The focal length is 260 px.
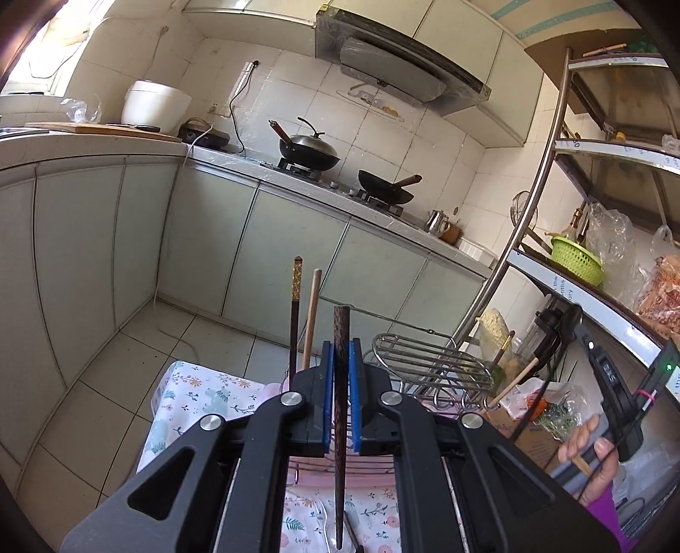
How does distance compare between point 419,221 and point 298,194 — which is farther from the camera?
point 419,221

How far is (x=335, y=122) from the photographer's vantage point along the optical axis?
133.7cm

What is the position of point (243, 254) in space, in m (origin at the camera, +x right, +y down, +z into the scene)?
(-0.407, -0.109, 1.038)

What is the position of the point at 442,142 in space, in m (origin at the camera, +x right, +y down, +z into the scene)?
(0.649, -0.888, 1.423)

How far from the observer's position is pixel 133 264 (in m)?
0.781

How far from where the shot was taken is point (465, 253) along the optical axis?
4.101ft

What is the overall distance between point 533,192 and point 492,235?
2.307 ft

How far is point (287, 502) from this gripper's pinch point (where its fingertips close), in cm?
27.3

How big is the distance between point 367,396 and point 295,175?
45.10 inches

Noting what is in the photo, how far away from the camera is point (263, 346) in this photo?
3.917 feet

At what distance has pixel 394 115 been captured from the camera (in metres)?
1.341

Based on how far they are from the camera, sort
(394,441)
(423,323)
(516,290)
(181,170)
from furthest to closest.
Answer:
1. (423,323)
2. (516,290)
3. (181,170)
4. (394,441)

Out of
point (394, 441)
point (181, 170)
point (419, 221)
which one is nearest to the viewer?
point (394, 441)

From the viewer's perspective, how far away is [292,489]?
25.9 centimetres

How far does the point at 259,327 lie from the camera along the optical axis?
3.903 ft

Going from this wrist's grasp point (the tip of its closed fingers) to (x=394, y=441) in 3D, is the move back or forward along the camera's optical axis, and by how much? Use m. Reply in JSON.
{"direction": "back", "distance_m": 0.065}

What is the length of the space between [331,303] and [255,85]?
135.0 centimetres

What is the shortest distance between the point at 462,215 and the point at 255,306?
1.365 m

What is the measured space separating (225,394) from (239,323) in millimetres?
876

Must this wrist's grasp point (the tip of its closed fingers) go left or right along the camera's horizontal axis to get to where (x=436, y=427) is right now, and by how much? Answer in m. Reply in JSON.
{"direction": "right", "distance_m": 0.031}

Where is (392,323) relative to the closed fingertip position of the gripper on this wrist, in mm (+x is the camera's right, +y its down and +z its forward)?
(247, 171, 1109)

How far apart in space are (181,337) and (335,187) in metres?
1.113

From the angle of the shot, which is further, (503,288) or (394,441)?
(503,288)

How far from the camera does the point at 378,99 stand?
1.292m

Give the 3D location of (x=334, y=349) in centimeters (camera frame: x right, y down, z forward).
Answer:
(-0.3, 3.1, 11.6)

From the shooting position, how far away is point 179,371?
1.124 ft

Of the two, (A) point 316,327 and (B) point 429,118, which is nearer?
(A) point 316,327
